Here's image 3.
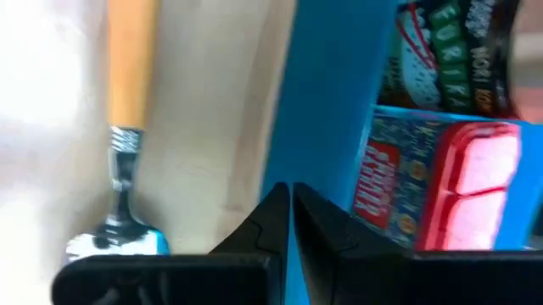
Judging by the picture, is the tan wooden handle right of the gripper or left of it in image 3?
Left.

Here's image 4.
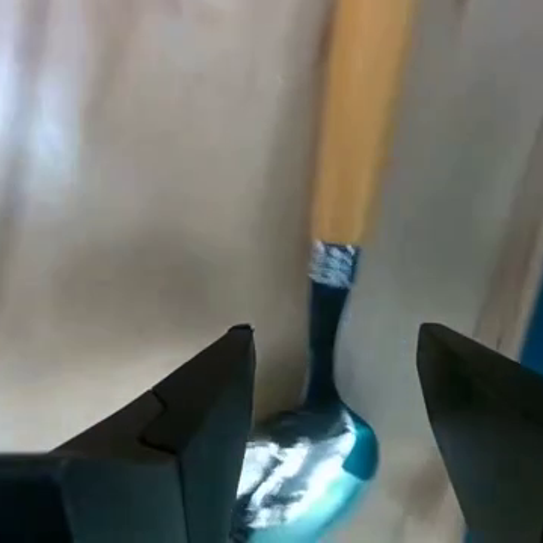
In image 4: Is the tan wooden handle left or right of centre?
Right.

